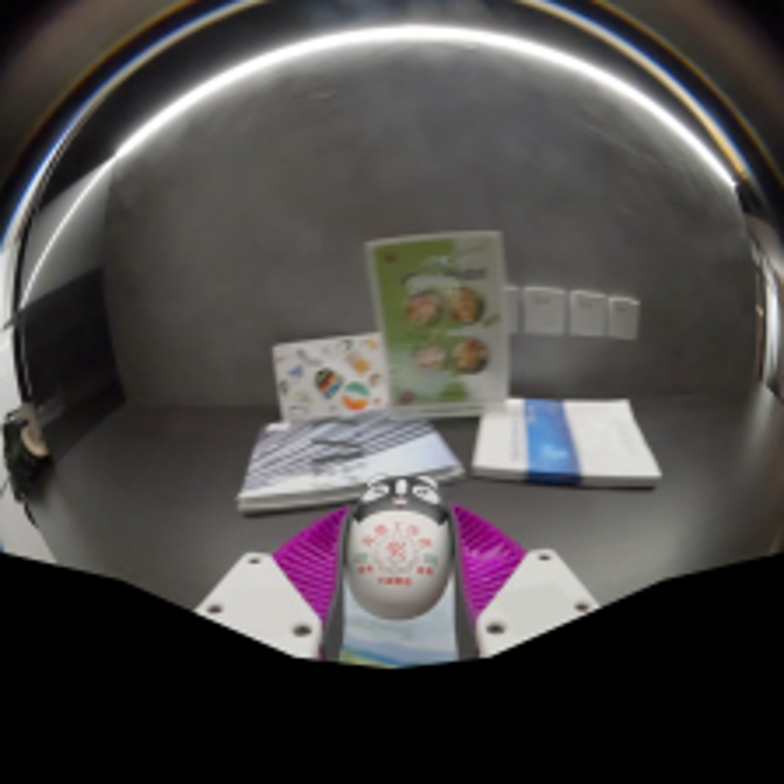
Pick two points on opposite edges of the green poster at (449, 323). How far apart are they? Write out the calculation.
Actual size ≈ 21.5 cm
Edges: (378, 329), (507, 319)
Size in pixels = √((507 − 378)² + (329 − 319)²) = 129 px
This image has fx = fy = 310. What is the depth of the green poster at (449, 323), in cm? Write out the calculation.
Depth = focal length × actual size / size in pixels = 310 × 21.5 / 129 = 51.7 cm
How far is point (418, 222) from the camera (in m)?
0.491
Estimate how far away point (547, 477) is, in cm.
36.1
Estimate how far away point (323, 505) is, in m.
0.368
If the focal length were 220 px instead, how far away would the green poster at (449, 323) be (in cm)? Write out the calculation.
Depth = focal length × actual size / size in pixels = 220 × 21.5 / 129 = 36.7 cm
